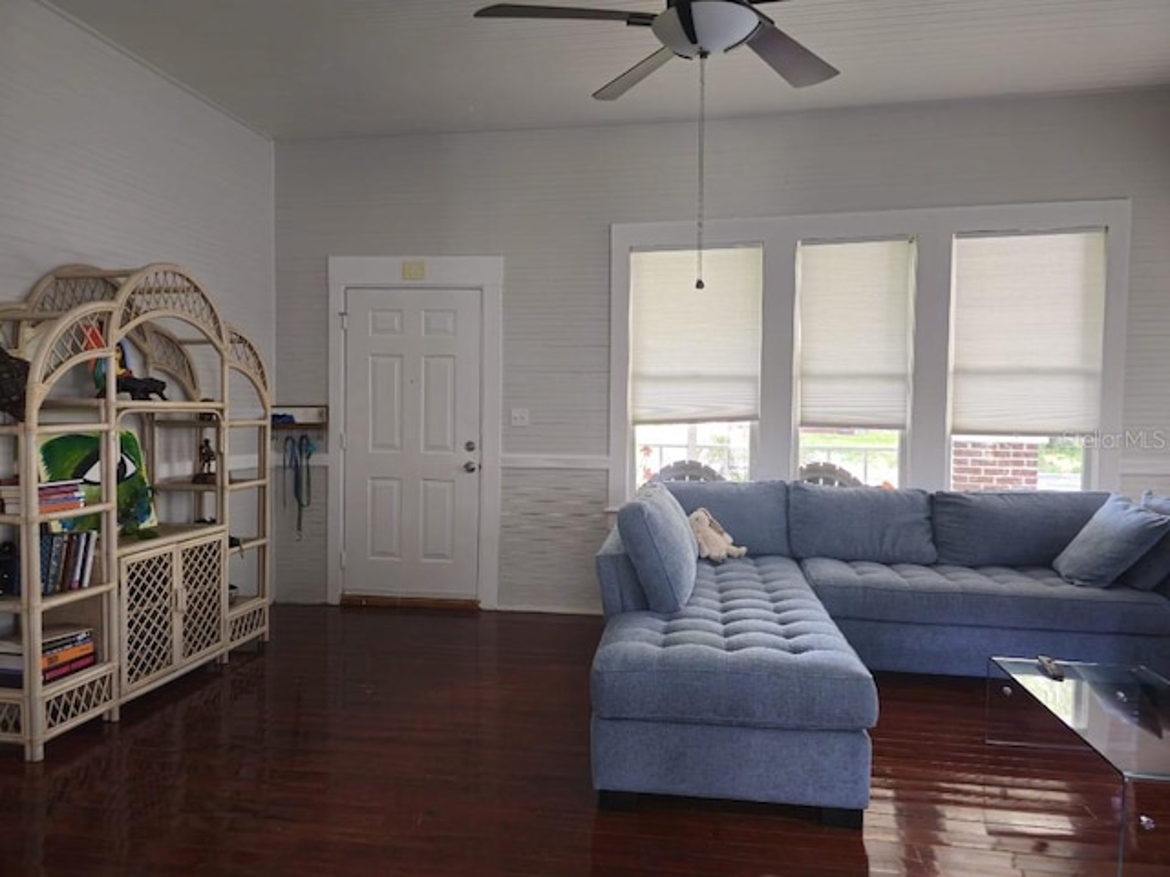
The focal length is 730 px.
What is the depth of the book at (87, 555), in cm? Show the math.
Endpoints: (89, 530), (83, 588)
True size ≈ 23.1 cm
Apparent size = √((89 − 83)² + (588 − 530)²) = 58 px
Depth = focal length × true size ÷ apparent size = 730 × 23.1 ÷ 58 = 290.7 cm
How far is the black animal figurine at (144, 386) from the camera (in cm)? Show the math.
Endpoints: (116, 383), (166, 394)
True size ≈ 23.7 cm
Apparent size = √((166 − 116)² + (394 − 383)²) = 51 px
Depth = focal length × true size ÷ apparent size = 730 × 23.7 ÷ 51 = 339.2 cm
